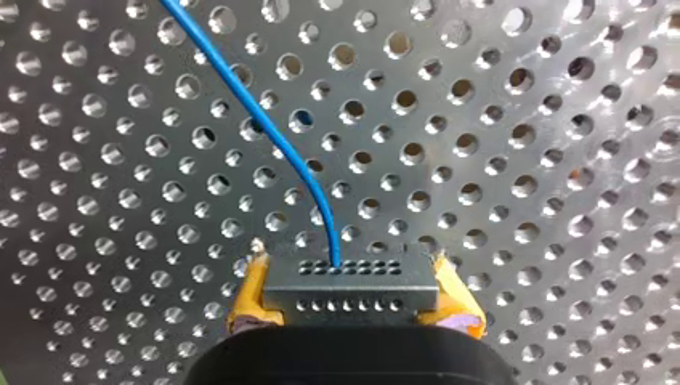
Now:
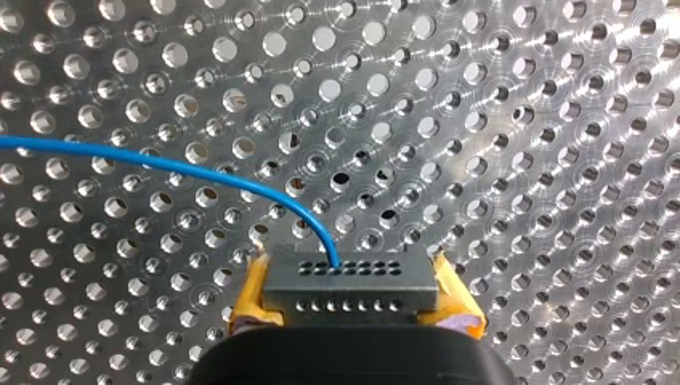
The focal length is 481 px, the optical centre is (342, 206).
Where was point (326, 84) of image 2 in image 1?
out of view
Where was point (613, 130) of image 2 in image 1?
out of view
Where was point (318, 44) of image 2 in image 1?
out of view
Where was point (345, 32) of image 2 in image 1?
out of view
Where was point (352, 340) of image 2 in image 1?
on the gripper
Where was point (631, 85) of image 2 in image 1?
out of view
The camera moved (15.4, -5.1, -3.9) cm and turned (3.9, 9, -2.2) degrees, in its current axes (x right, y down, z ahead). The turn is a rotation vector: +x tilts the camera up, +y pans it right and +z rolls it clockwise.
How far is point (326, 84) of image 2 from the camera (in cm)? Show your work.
Same point in image 1: out of view, so can't triangulate
Depth by eye ≈ 20.0 cm
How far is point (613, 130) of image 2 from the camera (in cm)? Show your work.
Same point in image 1: out of view, so can't triangulate
Depth by eye ≈ 21.1 cm
